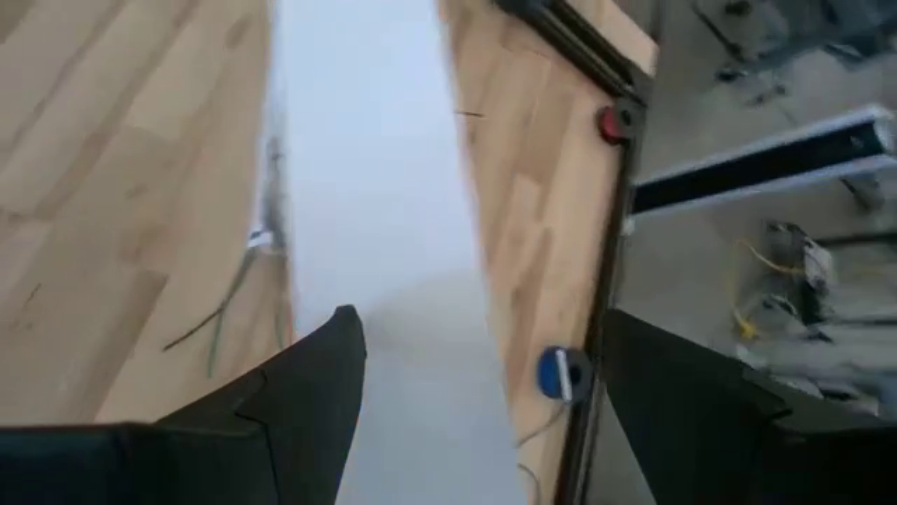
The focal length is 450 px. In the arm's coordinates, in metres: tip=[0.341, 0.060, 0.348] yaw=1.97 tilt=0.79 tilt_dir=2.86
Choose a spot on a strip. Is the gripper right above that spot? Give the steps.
Strip: at (379, 223)
Where the gripper would land: (243, 348)
Gap right in the image ≈ -0.019 m (as if seen from straight overhead; perspective puts the point's pixel right of the landing spot)
Gap up in the image ≈ 0.029 m
Image right, in the arm's axes = (cos(yaw), sin(yaw)) = (cos(1.97), sin(1.97)) = (-0.389, 0.921)
Image up, in the arm's axes = (-sin(yaw), cos(yaw)) = (-0.921, -0.389)
Move = gap right × image right + gap up × image up = -0.019 × (-0.389, 0.921) + 0.029 × (-0.921, -0.389) = (-0.019, -0.029) m
Goal = tip + move = (0.341, 0.060) + (-0.019, -0.029) = (0.322, 0.031) m
Length of the move = √((-0.019)² + (-0.029)²) = 0.035 m
Lined up (within 0.02 m)? 0.035 ≥ 0.02, so no
